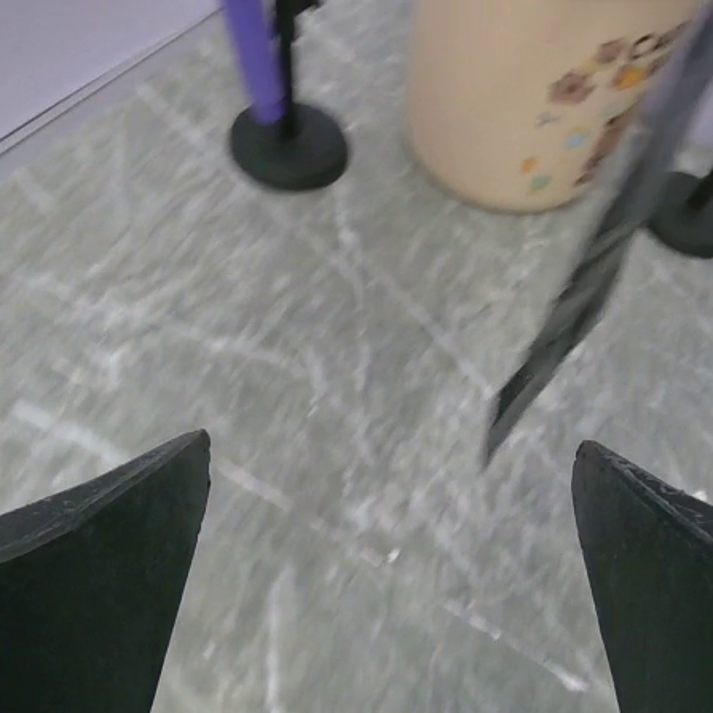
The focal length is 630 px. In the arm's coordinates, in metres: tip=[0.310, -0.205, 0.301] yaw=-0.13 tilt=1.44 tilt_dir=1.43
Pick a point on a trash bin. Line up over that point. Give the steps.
Trash bin: at (522, 106)
Where the gripper would land: (348, 646)
Gap right in the image ≈ 0.102 m
Gap up in the image ≈ 0.373 m
Image right, in the arm's axes = (cos(yaw), sin(yaw)) = (cos(-0.13), sin(-0.13)) = (0.992, -0.130)
Image up, in the arm's axes = (-sin(yaw), cos(yaw)) = (0.130, 0.992)
Move = gap right × image right + gap up × image up = 0.102 × (0.992, -0.130) + 0.373 × (0.130, 0.992) = (0.150, 0.357) m
Goal = tip + move = (0.310, -0.205) + (0.150, 0.357) = (0.460, 0.152) m
Length of the move = √(0.150² + 0.357²) = 0.387 m
Lined up before the move (within 0.02 m)? 0.387 ≥ 0.02, so no
